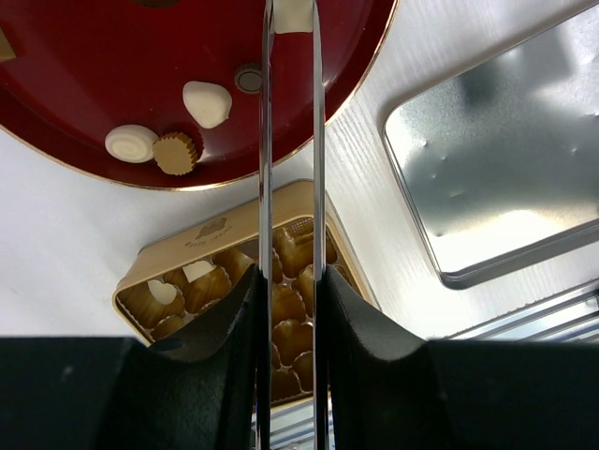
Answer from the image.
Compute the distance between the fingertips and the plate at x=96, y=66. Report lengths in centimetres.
21.0 centimeters
